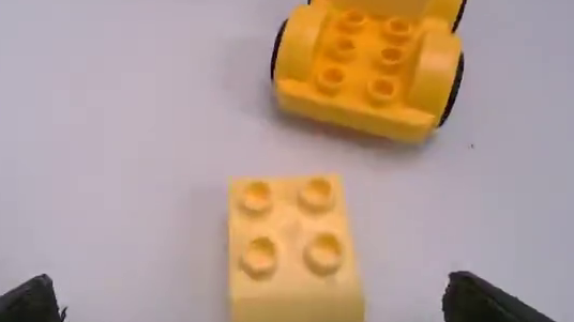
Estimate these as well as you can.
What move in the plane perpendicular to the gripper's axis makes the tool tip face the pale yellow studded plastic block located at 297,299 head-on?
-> 0.4 inches right, 0.1 inches down
